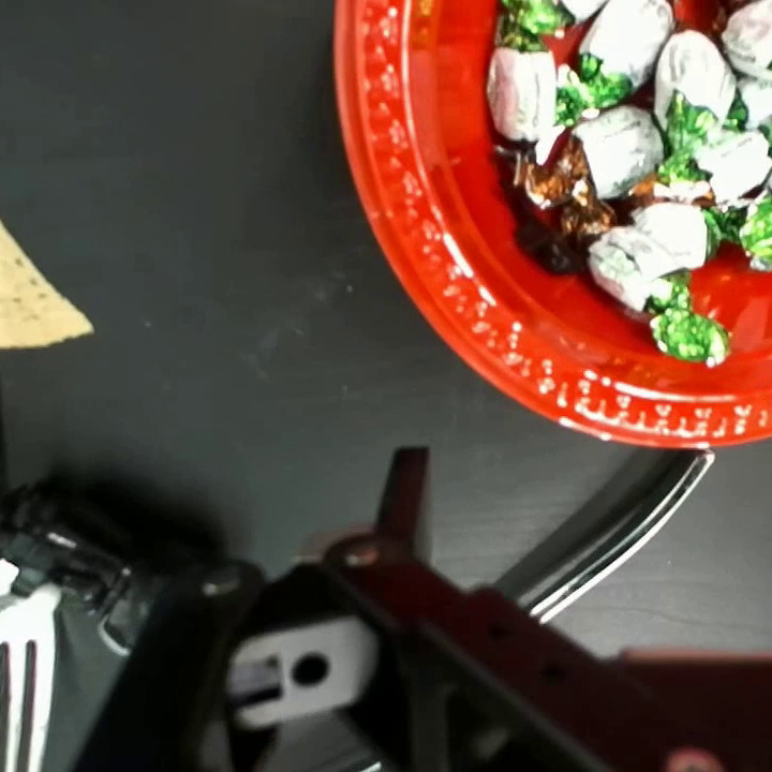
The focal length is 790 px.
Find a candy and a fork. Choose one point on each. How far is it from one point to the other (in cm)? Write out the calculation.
Candy: pixel (627, 57), depth ~ 19.8 cm
Fork: pixel (2, 625), depth ~ 20.9 cm
Offset in the image plane ~ 22.0 cm
Depth offset = 20.9 - 19.8 = 1.1 cm
Total distance = sqrt(offset in the image plane**2 + depth offset**2) = sqrt(22.0**2 + 1.1**2) = 22.0 cm
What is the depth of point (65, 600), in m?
0.218
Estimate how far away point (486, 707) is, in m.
0.083
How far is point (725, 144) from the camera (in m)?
0.202
